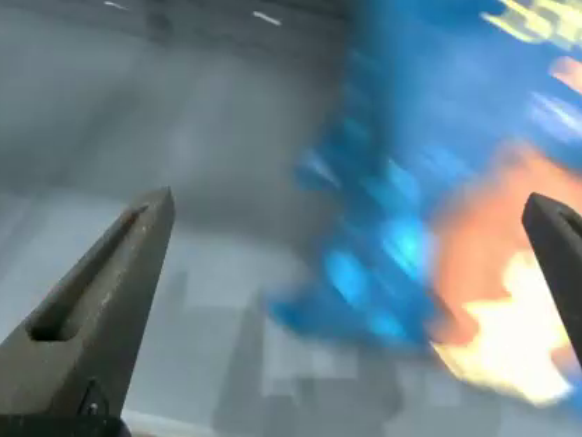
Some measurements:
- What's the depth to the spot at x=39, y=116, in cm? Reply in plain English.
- The distance from the camera to the spot at x=39, y=116 is 35.4 centimetres.
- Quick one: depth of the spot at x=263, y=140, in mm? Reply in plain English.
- The depth of the spot at x=263, y=140 is 365 millimetres.
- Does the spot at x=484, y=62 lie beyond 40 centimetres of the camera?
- No
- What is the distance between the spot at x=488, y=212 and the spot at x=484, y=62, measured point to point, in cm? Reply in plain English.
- As the crow flies, the spot at x=488, y=212 to the spot at x=484, y=62 is 6.7 centimetres.
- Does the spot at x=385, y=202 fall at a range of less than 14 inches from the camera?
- Yes
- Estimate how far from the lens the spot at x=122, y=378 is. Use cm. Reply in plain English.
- Seen from the camera, the spot at x=122, y=378 lies at a depth of 9.2 centimetres.
